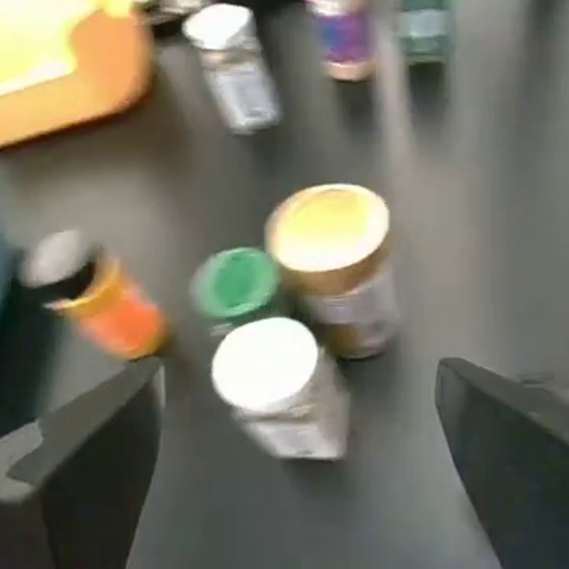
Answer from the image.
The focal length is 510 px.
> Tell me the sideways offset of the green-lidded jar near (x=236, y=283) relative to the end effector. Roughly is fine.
It comes to 0.02 meters to the left.
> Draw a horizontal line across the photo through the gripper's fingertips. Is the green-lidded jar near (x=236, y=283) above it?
Yes.
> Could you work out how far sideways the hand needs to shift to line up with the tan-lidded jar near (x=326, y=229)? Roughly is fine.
Best guess: 0.03 meters to the right.
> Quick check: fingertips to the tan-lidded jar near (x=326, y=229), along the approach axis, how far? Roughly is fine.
Roughly 0.17 meters ahead of the tips.
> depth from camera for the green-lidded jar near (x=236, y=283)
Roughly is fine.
I'd say 0.28 meters.
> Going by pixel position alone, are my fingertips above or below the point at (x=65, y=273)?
The fingertips appear below the point at (x=65, y=273) in the 2D image.
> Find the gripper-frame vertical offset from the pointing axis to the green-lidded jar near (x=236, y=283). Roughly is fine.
It's 0.04 meters down in the gripper's frame.
